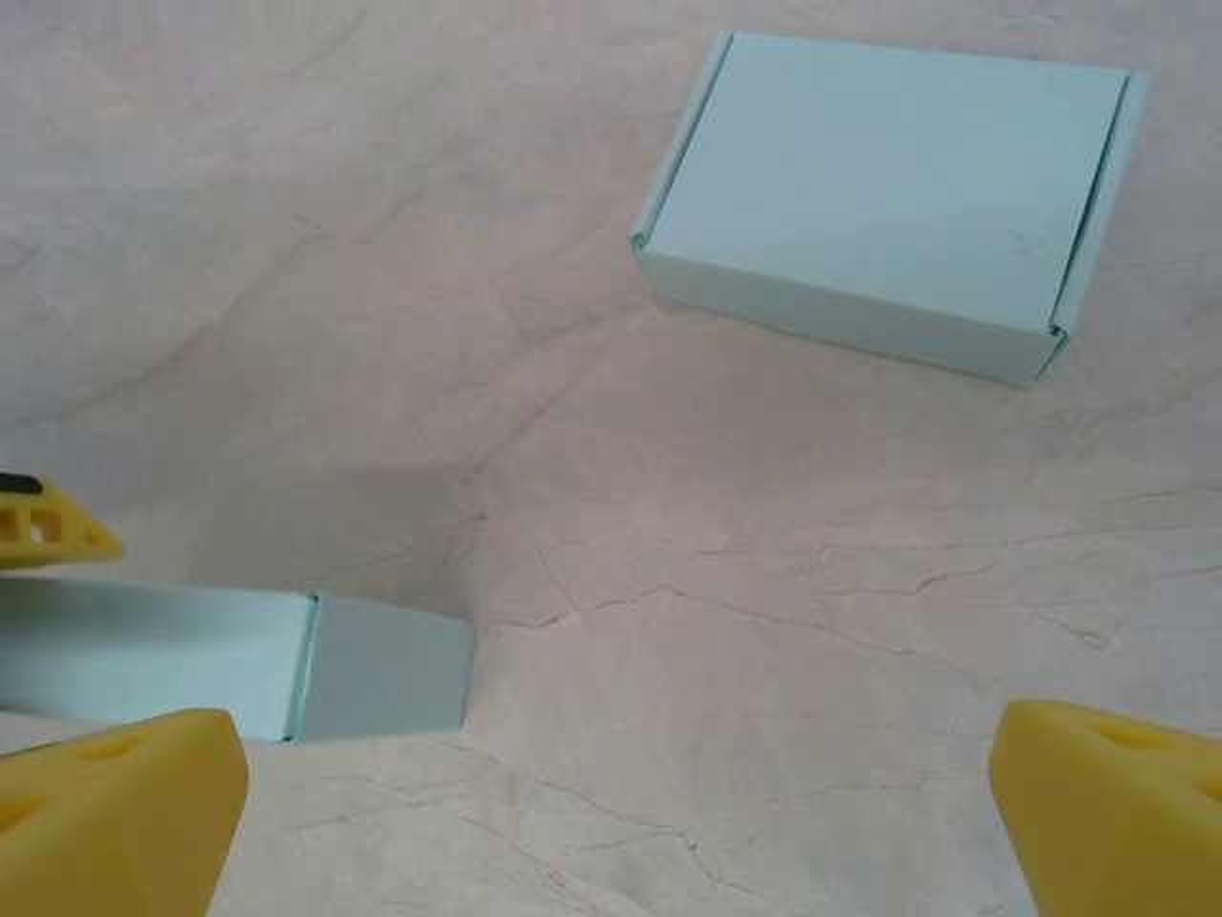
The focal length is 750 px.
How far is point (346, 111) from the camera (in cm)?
40.9
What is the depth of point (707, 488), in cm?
29.3
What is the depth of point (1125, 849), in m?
0.071
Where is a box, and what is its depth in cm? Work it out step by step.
Location: (898, 201)
Opposite edges: (677, 137), (1101, 234)
Size in pixels = √((1101 − 677)² + (234 − 137)²) = 435 px
Actual size ≈ 15.2 cm
Depth = focal length × actual size / size in pixels = 750 × 15.2 / 435 = 26.2 cm
